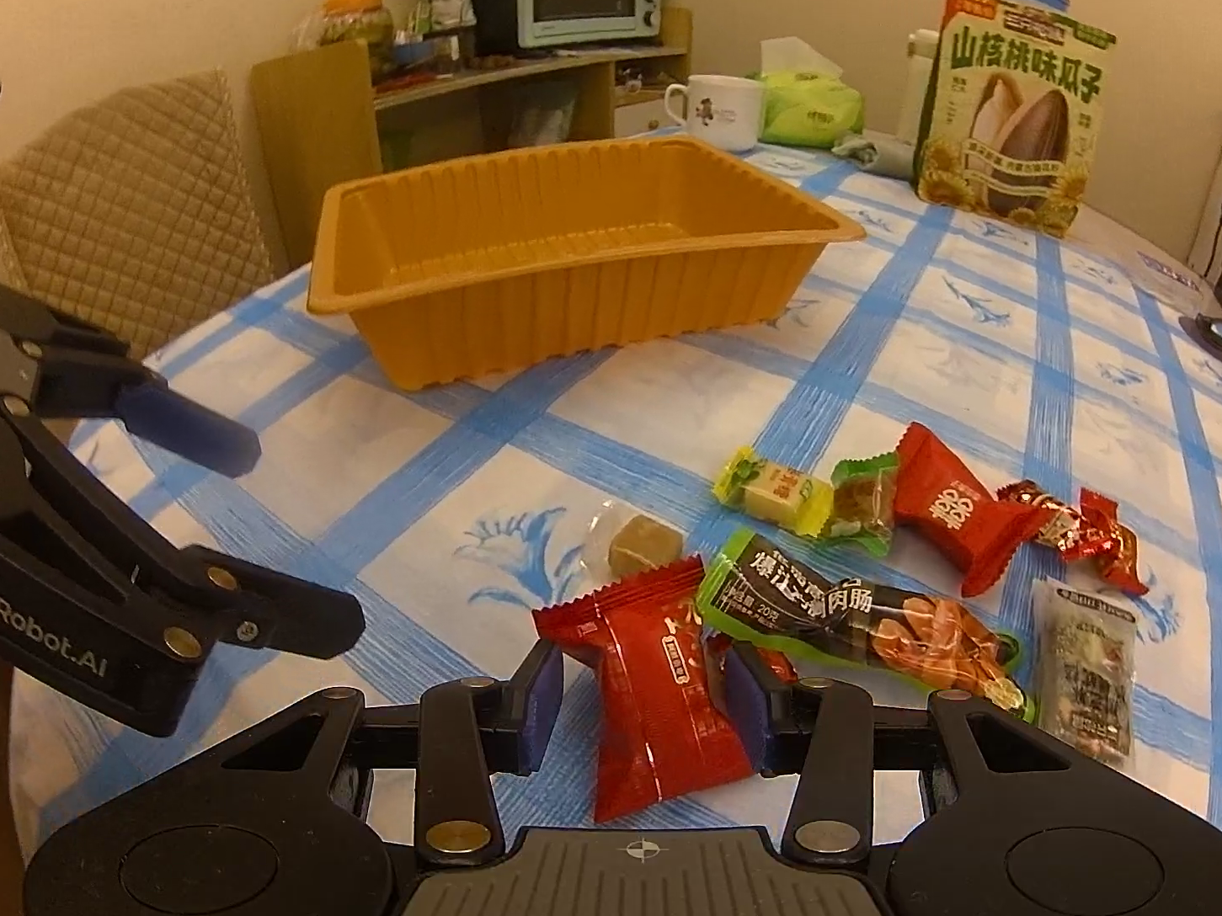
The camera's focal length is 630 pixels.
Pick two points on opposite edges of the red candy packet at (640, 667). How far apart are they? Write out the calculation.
True size ≈ 6.0 cm
Opposite edges: (615, 583), (680, 795)
Apparent size = sqrt((680 - 615)^2 + (795 - 583)^2) = 222 px
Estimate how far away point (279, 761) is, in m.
0.070
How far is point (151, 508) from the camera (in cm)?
23.1
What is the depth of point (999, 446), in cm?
27.3
